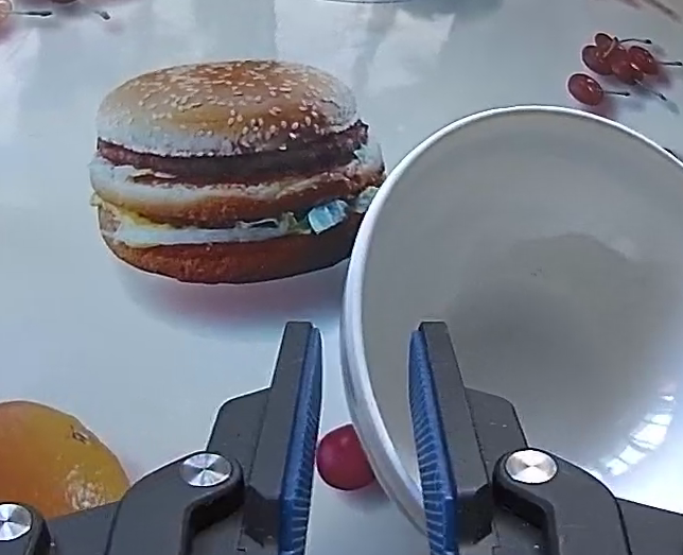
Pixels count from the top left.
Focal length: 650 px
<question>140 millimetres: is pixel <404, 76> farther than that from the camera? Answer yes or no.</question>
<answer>yes</answer>
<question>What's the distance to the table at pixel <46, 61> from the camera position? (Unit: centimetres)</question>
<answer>The camera is 19.7 centimetres from the table at pixel <46, 61>.</answer>
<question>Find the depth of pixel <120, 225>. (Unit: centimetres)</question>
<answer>Its depth is about 18.3 centimetres.</answer>
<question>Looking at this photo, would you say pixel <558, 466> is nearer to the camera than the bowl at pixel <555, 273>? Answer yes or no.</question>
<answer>yes</answer>
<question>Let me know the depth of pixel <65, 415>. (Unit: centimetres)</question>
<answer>Estimated at 15.8 centimetres.</answer>
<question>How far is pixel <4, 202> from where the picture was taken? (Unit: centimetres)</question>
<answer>About 17.5 centimetres from the camera.</answer>
